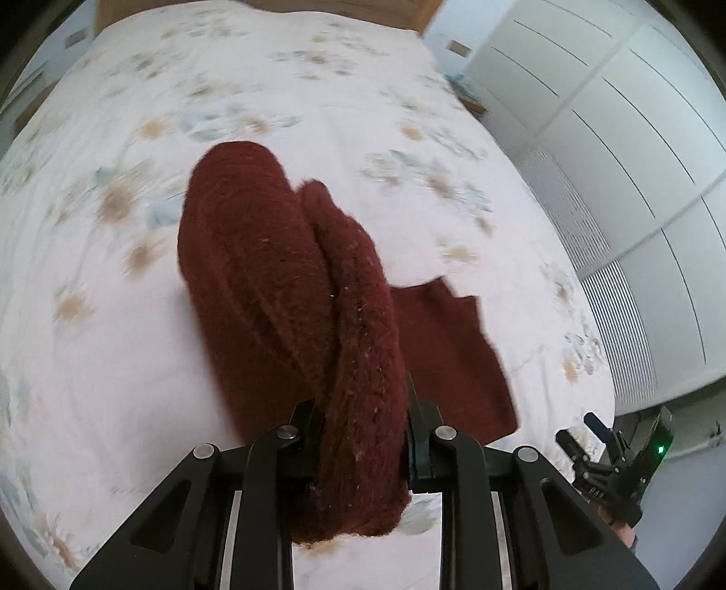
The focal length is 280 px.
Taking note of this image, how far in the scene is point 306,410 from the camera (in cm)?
8.3

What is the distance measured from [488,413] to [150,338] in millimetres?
430

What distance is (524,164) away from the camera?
1.24 m

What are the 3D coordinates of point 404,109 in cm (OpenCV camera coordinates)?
(11.0, -55.0, 63.2)

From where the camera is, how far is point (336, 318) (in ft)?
0.28

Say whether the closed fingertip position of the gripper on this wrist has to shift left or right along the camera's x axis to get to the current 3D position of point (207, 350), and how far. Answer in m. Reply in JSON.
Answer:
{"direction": "left", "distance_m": 0.165}

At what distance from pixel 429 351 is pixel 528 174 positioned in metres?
1.46

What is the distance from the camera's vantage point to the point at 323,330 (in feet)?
0.27

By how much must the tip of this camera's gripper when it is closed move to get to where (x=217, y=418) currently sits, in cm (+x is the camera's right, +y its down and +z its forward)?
(-14.9, 7.8, 10.5)

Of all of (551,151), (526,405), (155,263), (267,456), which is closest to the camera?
(267,456)

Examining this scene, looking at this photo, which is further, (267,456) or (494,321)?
(494,321)

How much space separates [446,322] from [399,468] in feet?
1.03

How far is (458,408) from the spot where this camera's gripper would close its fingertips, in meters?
0.25

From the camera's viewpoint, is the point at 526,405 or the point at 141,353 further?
the point at 526,405

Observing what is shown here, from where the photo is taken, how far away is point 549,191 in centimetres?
115.1

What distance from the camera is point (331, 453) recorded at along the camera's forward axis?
0.07 m

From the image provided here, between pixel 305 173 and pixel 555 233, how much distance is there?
0.74 m

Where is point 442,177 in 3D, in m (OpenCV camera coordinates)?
(0.164, -0.274, 0.533)

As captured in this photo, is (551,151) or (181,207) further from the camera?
(551,151)

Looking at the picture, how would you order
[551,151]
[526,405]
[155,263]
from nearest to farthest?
[155,263], [526,405], [551,151]

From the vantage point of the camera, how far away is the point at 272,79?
0.50 meters

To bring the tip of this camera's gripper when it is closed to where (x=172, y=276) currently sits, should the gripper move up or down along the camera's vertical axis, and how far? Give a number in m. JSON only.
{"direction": "up", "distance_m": 0.069}

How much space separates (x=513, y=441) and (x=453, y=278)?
0.28m

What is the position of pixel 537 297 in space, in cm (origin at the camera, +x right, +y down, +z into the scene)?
(35.8, -1.9, 50.2)

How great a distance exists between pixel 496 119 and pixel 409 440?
189.1 centimetres

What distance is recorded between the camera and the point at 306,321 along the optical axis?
83 mm

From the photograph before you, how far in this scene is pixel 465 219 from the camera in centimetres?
49.8
